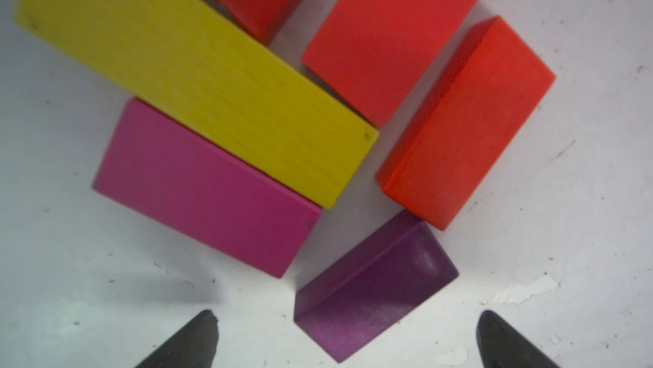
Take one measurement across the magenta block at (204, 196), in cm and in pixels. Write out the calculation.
Real size ≈ 2.7 cm
Edges: (186, 234), (227, 153)
Apparent size = √((227 − 186)² + (234 − 153)²) = 91 px
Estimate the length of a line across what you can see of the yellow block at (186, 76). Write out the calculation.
Real size ≈ 2.8 cm
Edges: (165, 113), (223, 17)
Apparent size = √((223 − 165)² + (113 − 17)²) = 112 px
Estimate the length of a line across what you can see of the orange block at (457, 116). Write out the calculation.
Real size ≈ 3.0 cm
Edges: (428, 95), (503, 150)
Apparent size = √((503 − 428)² + (150 − 95)²) = 93 px
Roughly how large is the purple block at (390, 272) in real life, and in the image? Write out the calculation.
Real size ≈ 5.6 cm
Edges: (309, 334), (435, 239)
Apparent size = √((435 − 309)² + (334 − 239)²) = 158 px
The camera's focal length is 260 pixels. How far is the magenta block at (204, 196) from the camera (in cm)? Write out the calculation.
Distance = focal length × real size ÷ apparent size = 260 × 2.7 ÷ 91 = 7.7 cm
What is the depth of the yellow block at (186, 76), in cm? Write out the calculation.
Distance = focal length × real size ÷ apparent size = 260 × 2.8 ÷ 112 = 6.5 cm
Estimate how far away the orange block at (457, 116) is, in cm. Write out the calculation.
Distance = focal length × real size ÷ apparent size = 260 × 3.0 ÷ 93 = 8.4 cm
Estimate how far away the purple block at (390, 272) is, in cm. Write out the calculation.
Distance = focal length × real size ÷ apparent size = 260 × 5.6 ÷ 158 = 9.2 cm
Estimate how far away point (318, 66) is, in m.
0.07
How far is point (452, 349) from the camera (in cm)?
13.1
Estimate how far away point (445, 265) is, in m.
0.10
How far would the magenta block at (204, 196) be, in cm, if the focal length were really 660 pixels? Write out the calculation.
Distance = focal length × real size ÷ apparent size = 660 × 2.7 ÷ 91 = 19.6 cm
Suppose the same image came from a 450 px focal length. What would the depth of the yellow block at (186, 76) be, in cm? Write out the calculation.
Distance = focal length × real size ÷ apparent size = 450 × 2.8 ÷ 112 = 11.2 cm
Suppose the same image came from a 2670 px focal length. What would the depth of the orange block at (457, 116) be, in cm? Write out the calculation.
Distance = focal length × real size ÷ apparent size = 2670 × 3.0 ÷ 93 = 86.1 cm
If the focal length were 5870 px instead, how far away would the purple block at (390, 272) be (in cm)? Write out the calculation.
Distance = focal length × real size ÷ apparent size = 5870 × 5.6 ÷ 158 = 208.1 cm
